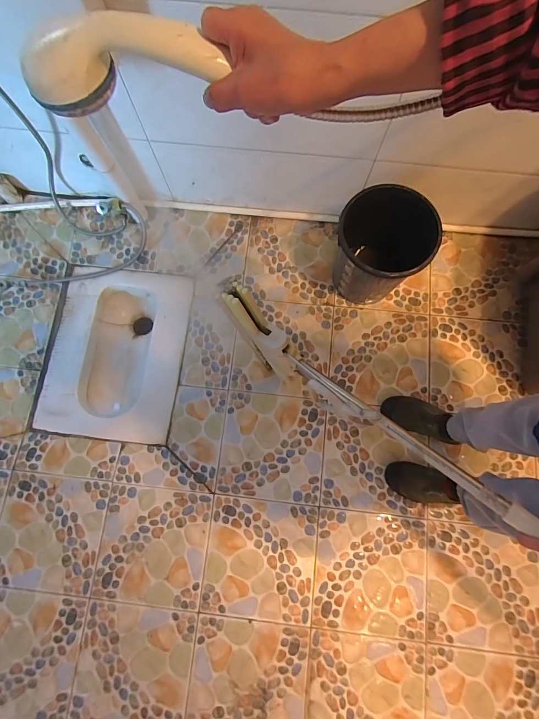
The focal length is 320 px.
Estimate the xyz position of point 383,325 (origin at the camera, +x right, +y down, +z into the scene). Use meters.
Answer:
(0.357, -0.108, 1.012)

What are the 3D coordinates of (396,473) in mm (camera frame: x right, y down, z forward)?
(355, 317, 902)

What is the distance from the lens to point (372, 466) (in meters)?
0.926

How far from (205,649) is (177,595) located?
0.142 meters

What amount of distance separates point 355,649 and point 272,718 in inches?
10.27

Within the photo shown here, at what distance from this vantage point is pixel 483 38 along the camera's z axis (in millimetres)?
204

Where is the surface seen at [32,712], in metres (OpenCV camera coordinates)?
(-0.580, 0.862, 0.790)

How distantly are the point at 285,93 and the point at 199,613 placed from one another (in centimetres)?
107.4

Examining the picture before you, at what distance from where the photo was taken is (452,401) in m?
0.960

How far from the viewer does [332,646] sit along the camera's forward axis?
2.747ft

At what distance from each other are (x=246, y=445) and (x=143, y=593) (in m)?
0.466

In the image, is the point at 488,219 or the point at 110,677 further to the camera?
the point at 488,219

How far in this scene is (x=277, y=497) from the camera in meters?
0.918

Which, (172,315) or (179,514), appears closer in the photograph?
(179,514)

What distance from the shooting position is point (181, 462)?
0.950 m

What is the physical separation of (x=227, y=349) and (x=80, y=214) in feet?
2.335

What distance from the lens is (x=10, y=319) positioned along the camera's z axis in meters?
1.040

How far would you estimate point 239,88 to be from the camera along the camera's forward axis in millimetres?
261

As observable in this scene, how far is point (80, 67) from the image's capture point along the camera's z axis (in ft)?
0.852

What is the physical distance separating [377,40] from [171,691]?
124.6 cm
